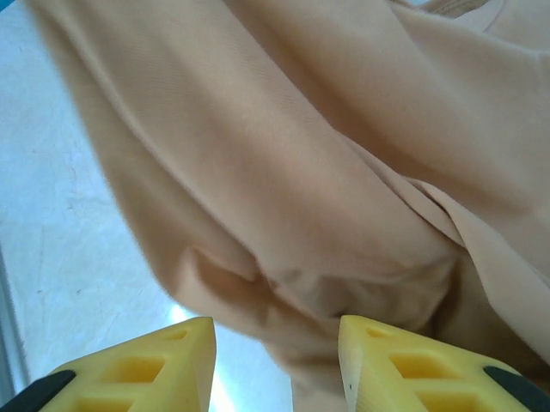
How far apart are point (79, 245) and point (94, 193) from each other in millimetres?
42

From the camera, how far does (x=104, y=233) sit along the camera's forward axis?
0.250 m

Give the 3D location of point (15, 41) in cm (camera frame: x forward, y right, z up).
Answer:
(38.2, -29.2, 18.9)

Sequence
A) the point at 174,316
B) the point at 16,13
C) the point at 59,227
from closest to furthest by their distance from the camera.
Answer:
the point at 174,316 < the point at 59,227 < the point at 16,13

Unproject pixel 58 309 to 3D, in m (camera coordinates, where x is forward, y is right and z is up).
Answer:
(0.238, -0.151, -0.073)

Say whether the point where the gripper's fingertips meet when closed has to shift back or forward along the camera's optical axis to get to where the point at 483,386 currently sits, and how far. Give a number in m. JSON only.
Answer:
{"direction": "back", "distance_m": 0.036}

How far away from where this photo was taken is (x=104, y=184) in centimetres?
26.6

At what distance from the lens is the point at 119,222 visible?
249 mm

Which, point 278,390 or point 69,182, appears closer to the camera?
point 278,390

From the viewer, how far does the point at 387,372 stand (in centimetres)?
6.2

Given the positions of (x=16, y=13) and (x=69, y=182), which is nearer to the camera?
(x=69, y=182)

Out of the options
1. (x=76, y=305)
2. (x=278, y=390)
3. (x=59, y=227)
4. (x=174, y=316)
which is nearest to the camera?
(x=278, y=390)

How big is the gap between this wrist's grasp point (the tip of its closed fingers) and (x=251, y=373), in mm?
110

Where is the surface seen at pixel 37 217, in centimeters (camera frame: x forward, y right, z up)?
(27.5, -19.2, -0.9)

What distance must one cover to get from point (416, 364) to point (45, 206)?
0.302 m

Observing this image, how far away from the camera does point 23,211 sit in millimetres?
283

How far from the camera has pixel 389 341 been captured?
0.074m

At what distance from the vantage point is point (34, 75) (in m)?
0.348

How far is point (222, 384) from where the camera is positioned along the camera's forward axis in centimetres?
18.8

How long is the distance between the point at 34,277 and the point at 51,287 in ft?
0.066

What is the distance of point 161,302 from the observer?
21.6cm

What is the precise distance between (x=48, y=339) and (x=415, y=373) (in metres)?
0.251

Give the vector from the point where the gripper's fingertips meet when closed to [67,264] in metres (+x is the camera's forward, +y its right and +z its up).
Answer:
(0.157, -0.153, -0.008)

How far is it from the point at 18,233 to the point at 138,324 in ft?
0.481

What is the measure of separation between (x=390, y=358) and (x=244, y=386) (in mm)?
140

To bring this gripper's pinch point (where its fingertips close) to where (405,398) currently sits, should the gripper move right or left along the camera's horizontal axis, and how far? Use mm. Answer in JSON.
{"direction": "right", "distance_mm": 20}

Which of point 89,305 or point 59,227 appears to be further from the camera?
point 59,227
